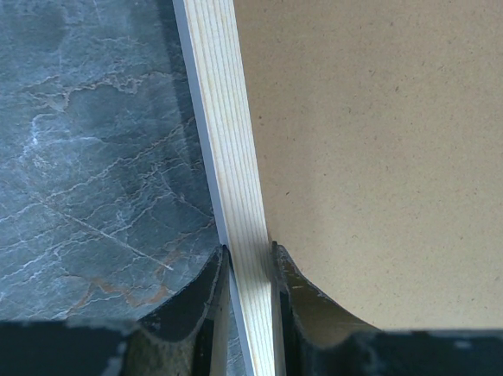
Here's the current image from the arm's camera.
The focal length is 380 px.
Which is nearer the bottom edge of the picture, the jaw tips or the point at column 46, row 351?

the point at column 46, row 351

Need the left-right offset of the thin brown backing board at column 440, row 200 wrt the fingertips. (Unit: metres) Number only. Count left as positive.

-0.086

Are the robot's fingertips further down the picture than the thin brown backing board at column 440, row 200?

yes

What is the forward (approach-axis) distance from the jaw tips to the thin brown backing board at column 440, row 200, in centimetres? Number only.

3.1

